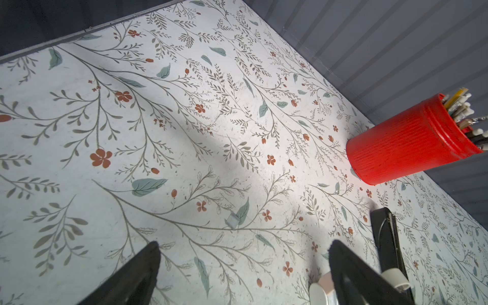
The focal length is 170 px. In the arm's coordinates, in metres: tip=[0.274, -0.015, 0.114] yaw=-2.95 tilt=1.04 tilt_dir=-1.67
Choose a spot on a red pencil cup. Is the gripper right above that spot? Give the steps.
Red pencil cup: pixel (417, 141)
Where the gripper would land: (198, 253)
Error right in the image ≈ 0.301 m
Error up in the image ≈ 0.142 m
Image right, in the arm's axes = (cos(yaw), sin(yaw)) = (cos(-2.95), sin(-2.95)) = (-0.982, -0.190)
Image up, in the arm's axes = (-sin(yaw), cos(yaw)) = (0.190, -0.982)
Move = error right × image right + error up × image up = 0.301 × (-0.982, -0.190) + 0.142 × (0.190, -0.982) = (-0.269, -0.197) m
New position = tip + move = (0.274, -0.015) + (-0.269, -0.197) = (0.005, -0.212) m
Distance to move = √((-0.269)² + (-0.197)²) = 0.333 m
Lined up (within 0.02 m)? 0.333 ≥ 0.02, so no
